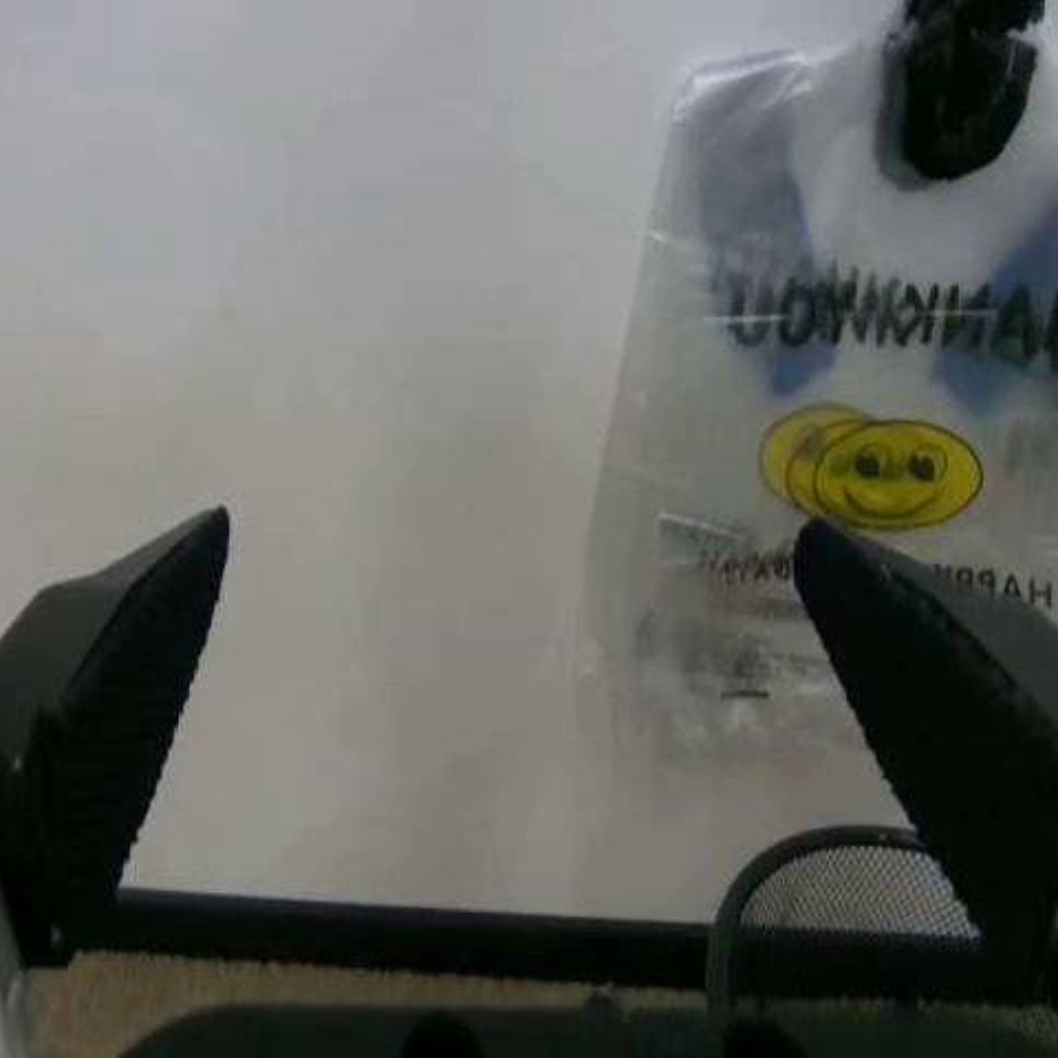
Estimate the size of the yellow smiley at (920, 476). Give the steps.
Real size ≈ 11.6 cm
Edges: (814, 476), (981, 476)
Apparent size = 981 − 814 = 167 px
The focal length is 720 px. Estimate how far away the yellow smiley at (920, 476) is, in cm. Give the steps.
Distance = focal length × real size ÷ apparent size = 720 × 11.6 ÷ 167 = 50.0 cm
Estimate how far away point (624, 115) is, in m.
0.442
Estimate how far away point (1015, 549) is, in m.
0.512
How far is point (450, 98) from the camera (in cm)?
44.2
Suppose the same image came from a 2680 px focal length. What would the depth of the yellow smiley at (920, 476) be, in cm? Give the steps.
Distance = focal length × real size ÷ apparent size = 2680 × 11.6 ÷ 167 = 186.2 cm
